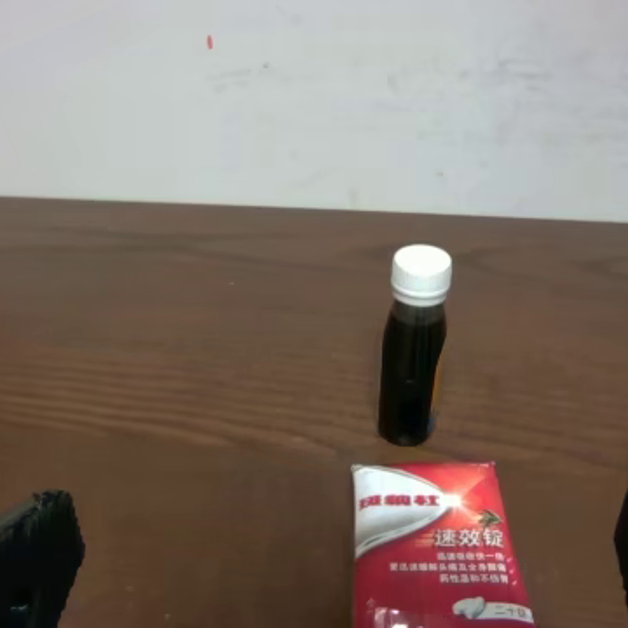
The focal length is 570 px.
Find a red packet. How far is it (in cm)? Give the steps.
Position in the image: (438, 573)
Edge pixels: (357, 546), (512, 544)
Span in pixels = sqrt((512 - 357)^2 + (546 - 544)^2) = 155 px
Real span: about 6.5 cm
Depth = focal length * real span / span in pixels = 570 * 6.5 / 155 = 23.9 cm
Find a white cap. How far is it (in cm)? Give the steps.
Position in the image: (423, 262)
Edge pixels: (393, 275), (450, 275)
Span in pixels = 450 - 393 = 57 px
Real span: about 2.8 cm
Depth = focal length * real span / span in pixels = 570 * 2.8 / 57 = 28.0 cm
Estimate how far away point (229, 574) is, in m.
0.262
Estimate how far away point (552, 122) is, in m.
0.546
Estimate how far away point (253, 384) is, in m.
0.377
